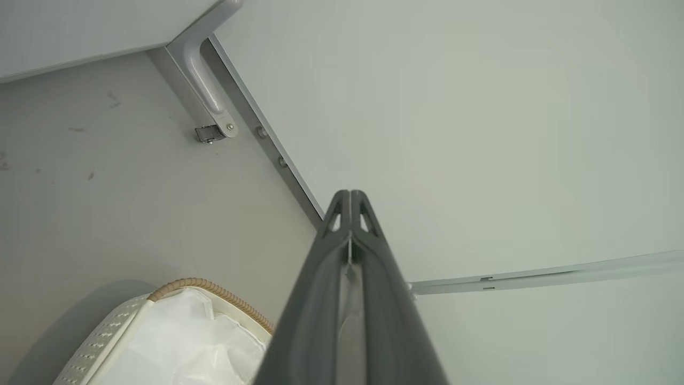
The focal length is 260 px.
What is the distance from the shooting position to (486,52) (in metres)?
0.475

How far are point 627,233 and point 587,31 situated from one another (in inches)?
20.66

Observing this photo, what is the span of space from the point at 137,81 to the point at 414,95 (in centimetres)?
54.8

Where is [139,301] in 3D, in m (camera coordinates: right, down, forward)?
(-0.244, 0.142, 0.298)

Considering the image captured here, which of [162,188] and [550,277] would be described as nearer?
[162,188]

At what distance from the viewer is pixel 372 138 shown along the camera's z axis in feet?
2.061

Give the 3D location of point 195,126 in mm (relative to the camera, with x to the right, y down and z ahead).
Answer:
(-329, -125, 572)

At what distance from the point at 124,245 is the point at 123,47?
11.89 inches

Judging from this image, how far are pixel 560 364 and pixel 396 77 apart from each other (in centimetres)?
127.8

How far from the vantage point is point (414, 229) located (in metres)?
0.758

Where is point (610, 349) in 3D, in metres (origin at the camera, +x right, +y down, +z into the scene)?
(0.956, 0.603, 0.863)

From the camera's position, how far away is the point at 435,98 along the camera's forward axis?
54.3cm

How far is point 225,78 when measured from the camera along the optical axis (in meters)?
0.680

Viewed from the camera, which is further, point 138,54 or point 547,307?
point 547,307

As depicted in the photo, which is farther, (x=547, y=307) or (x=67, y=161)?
(x=547, y=307)

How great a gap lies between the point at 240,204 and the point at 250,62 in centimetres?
33.4

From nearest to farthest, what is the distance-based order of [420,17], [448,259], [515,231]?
[420,17], [515,231], [448,259]

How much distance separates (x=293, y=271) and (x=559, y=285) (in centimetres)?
79.6

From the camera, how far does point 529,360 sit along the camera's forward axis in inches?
39.25

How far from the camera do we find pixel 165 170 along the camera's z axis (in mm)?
488

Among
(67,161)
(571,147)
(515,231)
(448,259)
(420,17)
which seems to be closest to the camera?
(67,161)

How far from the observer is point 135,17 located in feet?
1.018

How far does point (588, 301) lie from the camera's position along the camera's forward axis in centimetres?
76.6
